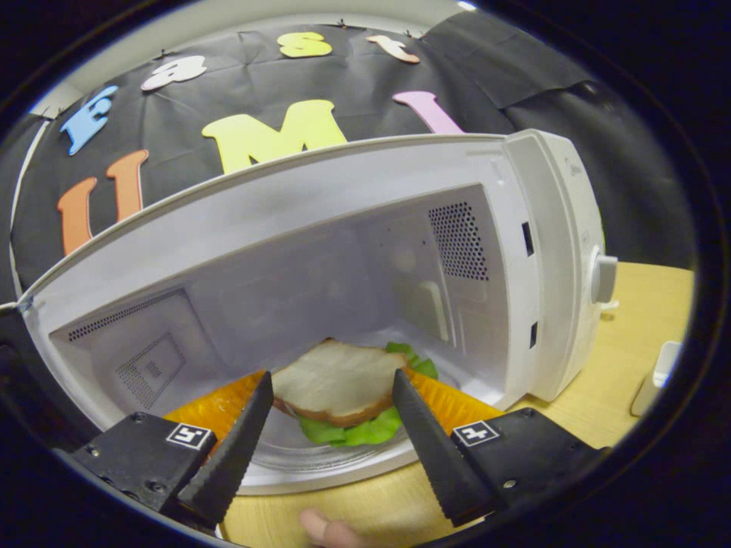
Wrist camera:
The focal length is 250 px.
1. What's nearer the camera in this picture, the spot at 410,299 or the spot at 517,265?
the spot at 517,265
2. whether the spot at 189,415 is farther from the viewer than the spot at 416,236
(yes/no)
no
3. Give me the depth of the spot at 126,280.
6.7 cm
4. What's the range from the camera to the spot at 131,238?
6.6 cm
5. Roughly how far is the spot at 416,236 from the spot at 131,238 in the actual scene?
21.8 cm
6. what is distance of the spot at 513,368 to the camera
15.5 cm
7. how far between the spot at 517,265 and the spot at 410,299
16.3 cm
